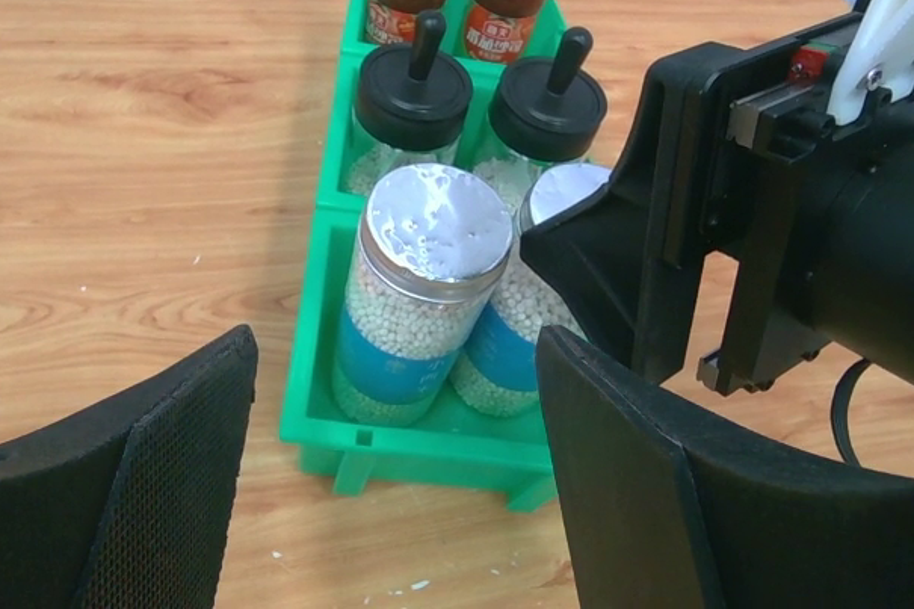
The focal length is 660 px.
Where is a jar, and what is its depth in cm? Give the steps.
Position in the image: (434, 227)
Opposite edges: (347, 278), (478, 314)
Apparent size = √((478 − 347)² + (314 − 278)²) = 136 px
Real size ≈ 5.3 cm
Depth = focal length × real size / apparent size = 660 × 5.3 / 136 = 25.7 cm
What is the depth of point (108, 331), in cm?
35.9
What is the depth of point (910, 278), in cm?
13.5
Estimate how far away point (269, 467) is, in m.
0.331
